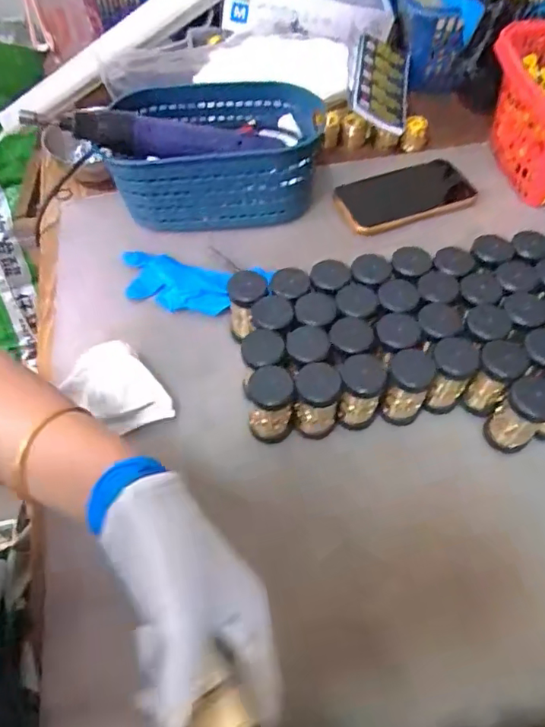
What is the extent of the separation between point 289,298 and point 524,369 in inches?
7.38

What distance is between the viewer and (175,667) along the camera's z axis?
0.256m

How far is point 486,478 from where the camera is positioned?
41.3 centimetres

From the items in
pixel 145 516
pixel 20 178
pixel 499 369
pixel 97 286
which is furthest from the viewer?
pixel 20 178

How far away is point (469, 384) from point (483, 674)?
8.17 inches

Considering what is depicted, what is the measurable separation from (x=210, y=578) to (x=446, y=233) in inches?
17.95

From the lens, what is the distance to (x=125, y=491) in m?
0.262

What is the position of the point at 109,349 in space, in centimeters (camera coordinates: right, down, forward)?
(-14.0, -1.2, 43.6)

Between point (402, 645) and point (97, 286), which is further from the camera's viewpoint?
point (97, 286)

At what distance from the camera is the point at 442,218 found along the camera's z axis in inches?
22.31

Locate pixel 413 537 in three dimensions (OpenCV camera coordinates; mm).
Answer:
(108, 134, 388)

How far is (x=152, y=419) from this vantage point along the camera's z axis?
1.380 ft

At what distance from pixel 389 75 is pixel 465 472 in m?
0.491

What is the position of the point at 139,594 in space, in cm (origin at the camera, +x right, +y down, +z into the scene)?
(-7.0, 12.2, 26.6)

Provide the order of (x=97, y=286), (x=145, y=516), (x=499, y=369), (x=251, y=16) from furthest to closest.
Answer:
(x=251, y=16)
(x=97, y=286)
(x=499, y=369)
(x=145, y=516)

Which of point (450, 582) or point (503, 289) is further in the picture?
point (503, 289)

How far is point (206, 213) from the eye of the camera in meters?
0.536

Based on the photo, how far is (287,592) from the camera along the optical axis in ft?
1.199

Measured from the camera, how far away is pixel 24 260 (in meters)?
0.800

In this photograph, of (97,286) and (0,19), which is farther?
(0,19)

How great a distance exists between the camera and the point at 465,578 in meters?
0.374

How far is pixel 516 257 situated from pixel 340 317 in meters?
0.168

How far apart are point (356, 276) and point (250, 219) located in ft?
0.553
